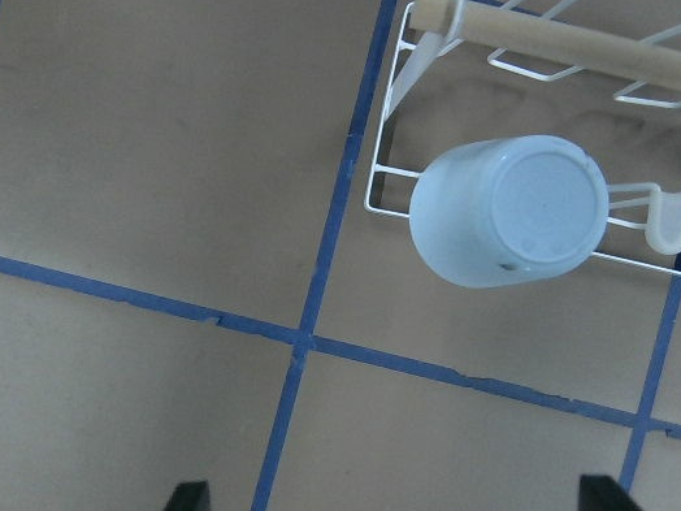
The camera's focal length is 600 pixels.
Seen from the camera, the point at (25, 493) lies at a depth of 39 cm.
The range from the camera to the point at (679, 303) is 41 cm.
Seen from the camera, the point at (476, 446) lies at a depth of 40 cm.
